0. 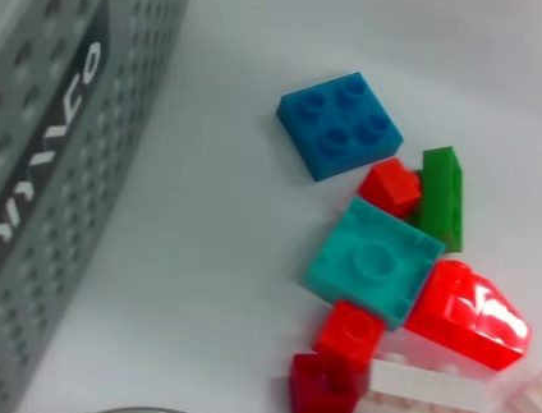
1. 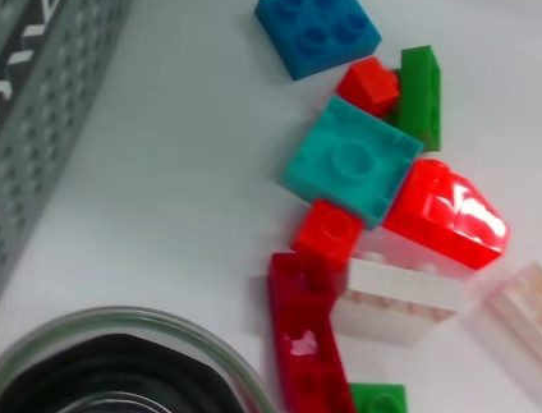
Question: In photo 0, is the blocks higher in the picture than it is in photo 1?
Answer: No.

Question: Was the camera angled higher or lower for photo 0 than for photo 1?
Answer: Higher.

